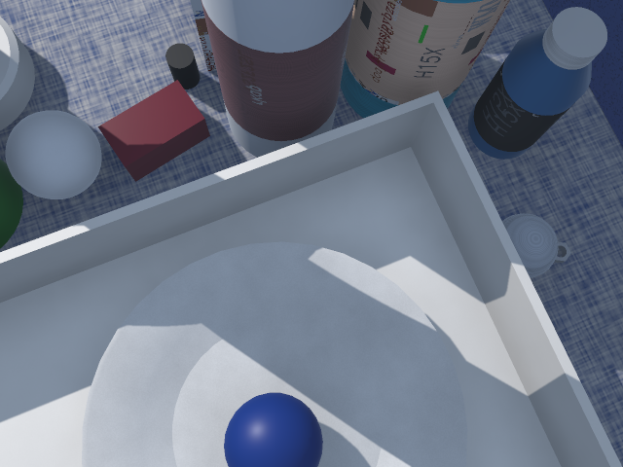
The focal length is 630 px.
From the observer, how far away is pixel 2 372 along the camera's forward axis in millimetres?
401

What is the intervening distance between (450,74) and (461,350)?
0.177 m

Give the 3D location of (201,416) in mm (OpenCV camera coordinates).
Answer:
(-69, 114, 395)

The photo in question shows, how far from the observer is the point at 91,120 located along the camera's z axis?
1.462ft

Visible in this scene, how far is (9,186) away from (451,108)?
1.001ft

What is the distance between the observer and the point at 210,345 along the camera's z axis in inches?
15.95

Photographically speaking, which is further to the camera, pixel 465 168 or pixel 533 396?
pixel 533 396

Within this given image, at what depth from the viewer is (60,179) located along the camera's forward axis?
390mm

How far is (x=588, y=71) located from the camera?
0.355 metres

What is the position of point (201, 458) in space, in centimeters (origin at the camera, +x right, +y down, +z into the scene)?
(-6.8, 13.8, 38.9)

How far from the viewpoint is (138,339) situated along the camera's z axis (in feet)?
1.281

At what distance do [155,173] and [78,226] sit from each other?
0.097m

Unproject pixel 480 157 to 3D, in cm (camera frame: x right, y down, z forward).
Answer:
(12.1, -5.5, 45.0)

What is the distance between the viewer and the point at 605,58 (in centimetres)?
76.6

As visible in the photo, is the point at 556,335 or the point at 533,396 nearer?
the point at 556,335

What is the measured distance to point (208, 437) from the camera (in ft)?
1.287

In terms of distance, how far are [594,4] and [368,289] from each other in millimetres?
554

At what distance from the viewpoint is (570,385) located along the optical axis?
341mm

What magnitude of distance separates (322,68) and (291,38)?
0.044 meters

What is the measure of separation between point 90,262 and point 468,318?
249mm
